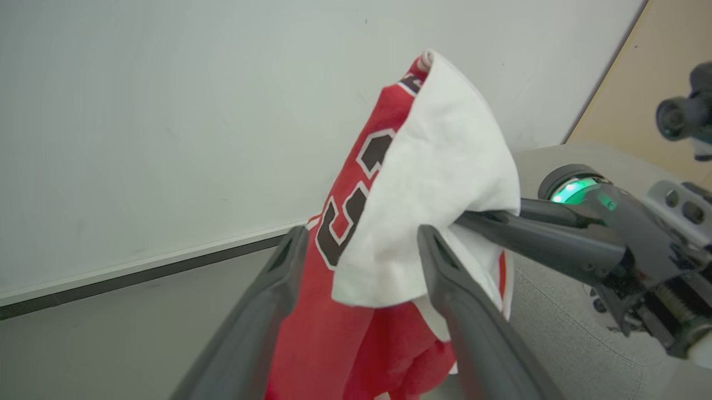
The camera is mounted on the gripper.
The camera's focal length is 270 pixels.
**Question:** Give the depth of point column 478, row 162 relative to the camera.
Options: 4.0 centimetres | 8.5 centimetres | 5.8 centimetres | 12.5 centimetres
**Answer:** 12.5 centimetres

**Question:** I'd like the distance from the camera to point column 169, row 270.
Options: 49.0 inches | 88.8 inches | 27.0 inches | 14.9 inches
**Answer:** 27.0 inches

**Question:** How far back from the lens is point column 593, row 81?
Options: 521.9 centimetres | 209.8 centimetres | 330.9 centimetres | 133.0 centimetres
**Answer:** 133.0 centimetres

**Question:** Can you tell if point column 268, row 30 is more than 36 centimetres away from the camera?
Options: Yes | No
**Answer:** Yes

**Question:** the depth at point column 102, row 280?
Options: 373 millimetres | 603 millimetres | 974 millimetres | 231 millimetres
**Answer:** 603 millimetres

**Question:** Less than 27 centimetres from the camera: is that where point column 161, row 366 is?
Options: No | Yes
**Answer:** No

